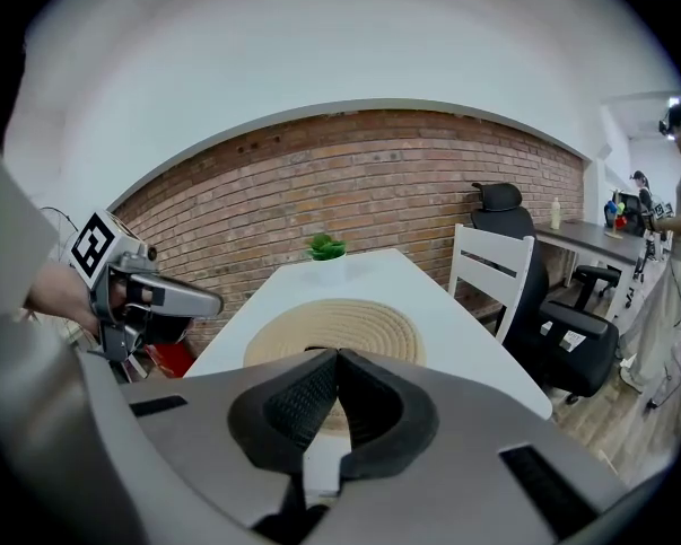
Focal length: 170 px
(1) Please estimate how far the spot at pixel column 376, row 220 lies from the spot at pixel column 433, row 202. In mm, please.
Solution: 336 mm
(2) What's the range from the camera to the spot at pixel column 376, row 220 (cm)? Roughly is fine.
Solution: 85 cm
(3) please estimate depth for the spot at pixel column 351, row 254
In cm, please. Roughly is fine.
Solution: 89 cm
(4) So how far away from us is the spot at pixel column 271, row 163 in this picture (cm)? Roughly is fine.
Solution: 72 cm
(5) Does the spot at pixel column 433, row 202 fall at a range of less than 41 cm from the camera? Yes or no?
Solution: no
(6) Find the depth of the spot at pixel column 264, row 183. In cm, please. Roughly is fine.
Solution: 75 cm
